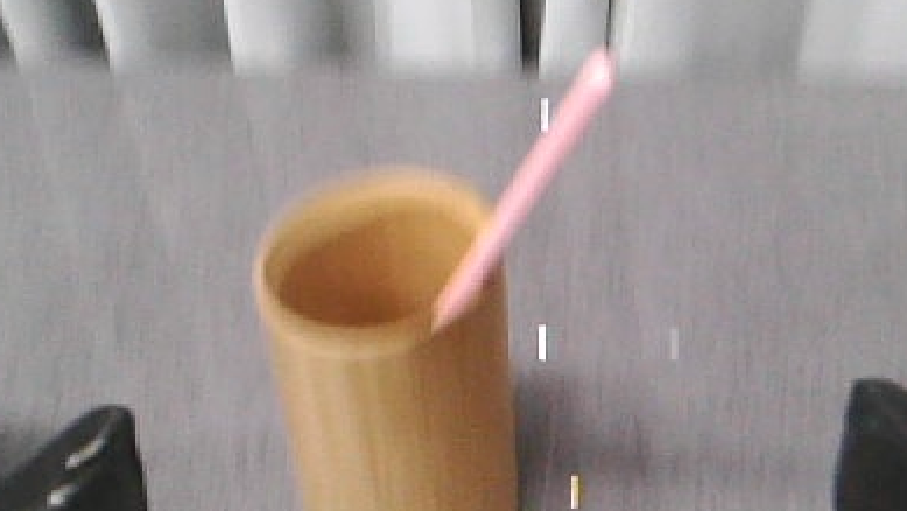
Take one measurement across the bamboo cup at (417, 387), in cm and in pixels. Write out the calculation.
True size ≈ 7.0 cm
Endpoints: (286, 415), (507, 368)
Size in the image = √((507 − 286)² + (415 − 368)²) = 226 px
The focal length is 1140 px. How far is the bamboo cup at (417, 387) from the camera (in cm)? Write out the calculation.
Distance from the camera = focal length × true size / size in the image = 1140 × 7.0 / 226 = 35.3 cm
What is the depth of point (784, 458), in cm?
44.8
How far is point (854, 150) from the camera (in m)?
0.61
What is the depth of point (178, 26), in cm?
74.8
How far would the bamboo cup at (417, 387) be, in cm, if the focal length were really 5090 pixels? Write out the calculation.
Distance from the camera = focal length × true size / size in the image = 5090 × 7.0 / 226 = 157.7 cm
